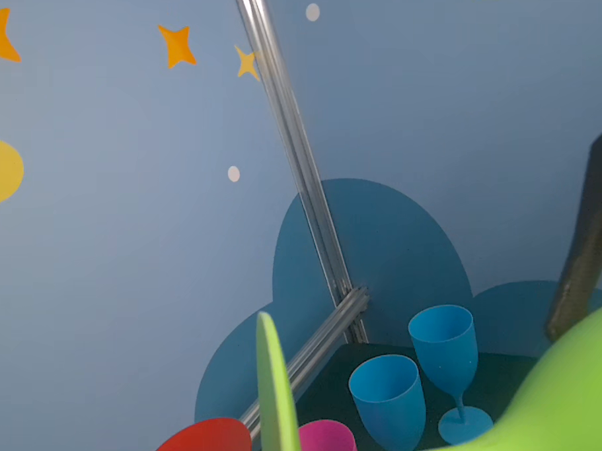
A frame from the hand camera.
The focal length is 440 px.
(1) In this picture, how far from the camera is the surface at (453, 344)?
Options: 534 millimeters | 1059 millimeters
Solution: 534 millimeters
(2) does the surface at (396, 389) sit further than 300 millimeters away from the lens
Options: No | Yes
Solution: Yes
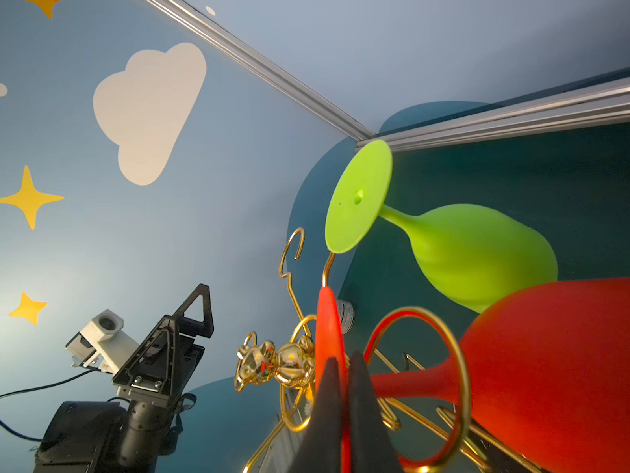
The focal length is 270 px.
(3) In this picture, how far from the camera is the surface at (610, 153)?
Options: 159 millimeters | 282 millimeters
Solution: 282 millimeters
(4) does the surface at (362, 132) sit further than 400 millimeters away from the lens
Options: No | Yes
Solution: Yes
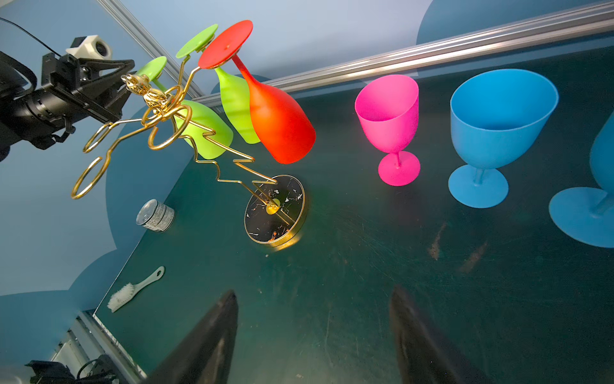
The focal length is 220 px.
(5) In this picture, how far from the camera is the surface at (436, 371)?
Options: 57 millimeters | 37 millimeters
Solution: 57 millimeters
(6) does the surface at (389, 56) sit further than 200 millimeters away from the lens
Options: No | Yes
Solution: Yes
